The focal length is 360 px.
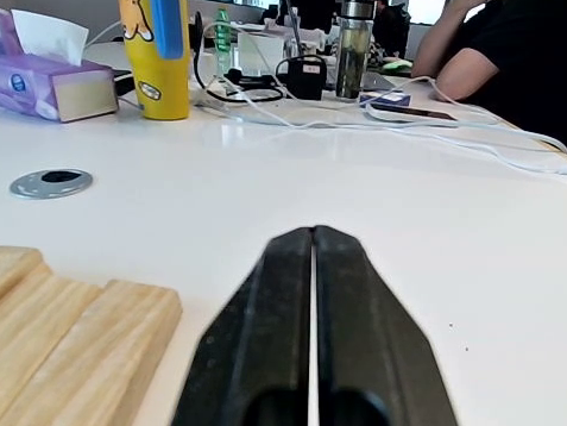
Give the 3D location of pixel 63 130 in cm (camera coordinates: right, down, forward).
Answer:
(-26.9, -10.1, 46.3)

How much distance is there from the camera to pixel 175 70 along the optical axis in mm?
510

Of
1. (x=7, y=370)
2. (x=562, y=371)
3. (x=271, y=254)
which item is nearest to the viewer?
(x=271, y=254)

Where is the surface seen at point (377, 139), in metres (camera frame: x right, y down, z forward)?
(0.140, -0.109, 0.536)

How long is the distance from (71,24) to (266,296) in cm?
55.1

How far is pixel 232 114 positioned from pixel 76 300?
18.19 inches

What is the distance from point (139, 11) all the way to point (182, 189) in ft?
0.896

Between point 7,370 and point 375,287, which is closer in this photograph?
point 375,287

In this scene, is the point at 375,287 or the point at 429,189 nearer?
the point at 375,287

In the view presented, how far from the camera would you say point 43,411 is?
0.400ft

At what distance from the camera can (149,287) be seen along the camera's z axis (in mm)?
180

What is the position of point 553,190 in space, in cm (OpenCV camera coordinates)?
(31.0, -2.5, 40.2)

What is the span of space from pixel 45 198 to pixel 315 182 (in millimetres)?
237

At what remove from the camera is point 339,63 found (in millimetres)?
744

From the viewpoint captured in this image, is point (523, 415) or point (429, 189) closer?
point (523, 415)

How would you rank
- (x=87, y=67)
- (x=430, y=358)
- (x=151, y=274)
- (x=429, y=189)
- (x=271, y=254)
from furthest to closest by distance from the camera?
(x=87, y=67)
(x=429, y=189)
(x=151, y=274)
(x=271, y=254)
(x=430, y=358)

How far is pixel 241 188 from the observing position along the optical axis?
34.7cm

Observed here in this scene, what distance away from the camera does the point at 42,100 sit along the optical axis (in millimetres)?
477

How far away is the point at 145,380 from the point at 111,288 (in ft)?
0.163

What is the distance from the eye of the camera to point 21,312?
0.158 meters

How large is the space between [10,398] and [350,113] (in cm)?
65.3

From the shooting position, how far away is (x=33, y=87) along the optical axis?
1.557 feet

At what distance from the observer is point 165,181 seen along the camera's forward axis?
35.2cm
